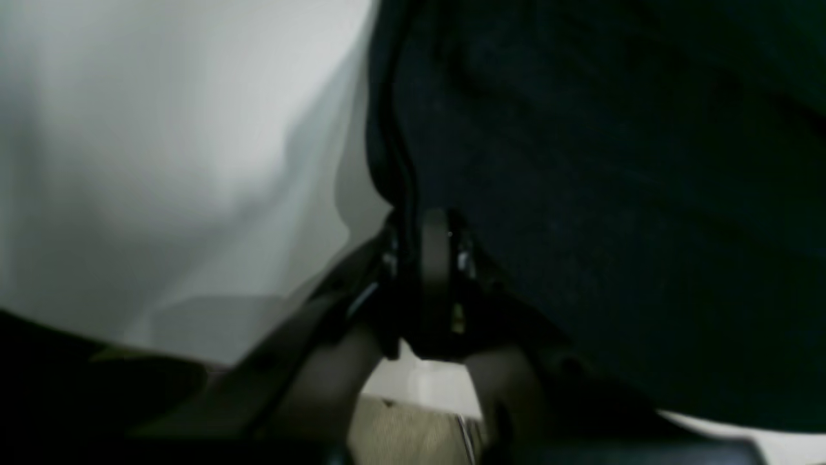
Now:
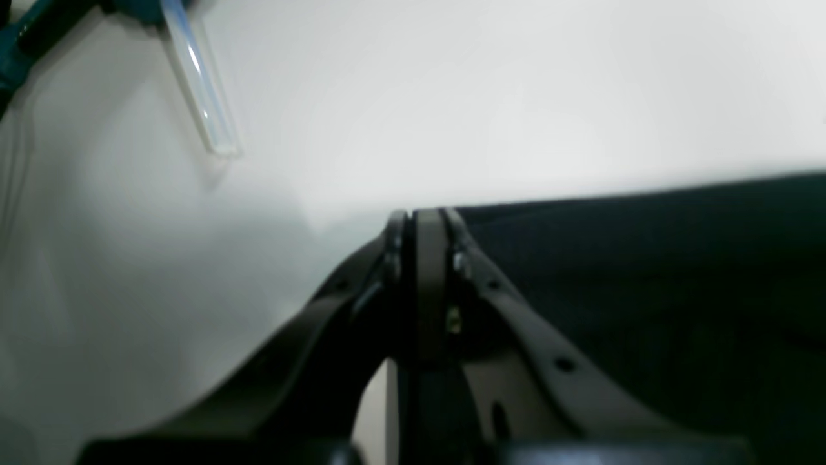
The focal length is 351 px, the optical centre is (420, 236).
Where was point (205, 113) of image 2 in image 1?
out of view
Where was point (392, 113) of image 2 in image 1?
out of view
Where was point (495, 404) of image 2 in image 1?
on the gripper
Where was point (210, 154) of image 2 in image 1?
out of view
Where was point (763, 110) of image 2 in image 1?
out of view
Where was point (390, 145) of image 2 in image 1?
out of view
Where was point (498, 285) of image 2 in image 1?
on the gripper
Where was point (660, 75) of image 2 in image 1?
out of view
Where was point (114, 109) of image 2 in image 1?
out of view
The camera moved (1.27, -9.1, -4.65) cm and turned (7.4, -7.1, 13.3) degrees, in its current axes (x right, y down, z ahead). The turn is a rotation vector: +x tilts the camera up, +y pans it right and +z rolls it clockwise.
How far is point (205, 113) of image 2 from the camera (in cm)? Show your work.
In image 1: out of view, so can't triangulate
Depth ≈ 20.8 cm
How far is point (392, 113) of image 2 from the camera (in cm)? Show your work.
In image 1: out of view, so can't triangulate
Depth ≈ 20.3 cm
